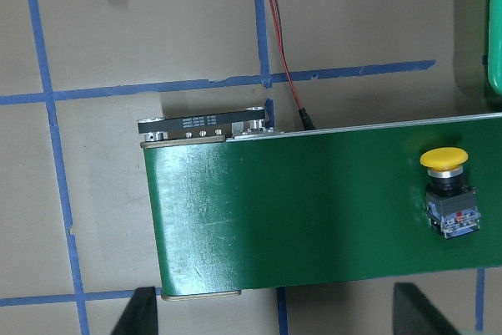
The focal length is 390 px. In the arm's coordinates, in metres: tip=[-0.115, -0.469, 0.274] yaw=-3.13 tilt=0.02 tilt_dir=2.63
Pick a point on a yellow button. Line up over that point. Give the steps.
Yellow button: pixel (444, 159)
Where the gripper would land: (253, 188)
Gap right in the image: about 0.172 m
Gap up in the image: about 0.026 m
Image right, in the arm's axes = (cos(yaw), sin(yaw)) = (cos(-3.13), sin(-3.13)) = (-1.000, -0.012)
Image up, in the arm's axes = (-sin(yaw), cos(yaw)) = (0.012, -1.000)
Move = gap right * image right + gap up * image up = 0.172 * (-1.000, -0.012) + 0.026 * (0.012, -1.000) = (-0.172, -0.028) m
New position = tip + move = (-0.115, -0.469) + (-0.172, -0.028) = (-0.287, -0.497) m
Length of the move = sqrt((-0.172)^2 + (-0.028)^2) = 0.174 m
Lined up before the move (within 0.02 m)? 0.174 >= 0.02, so no
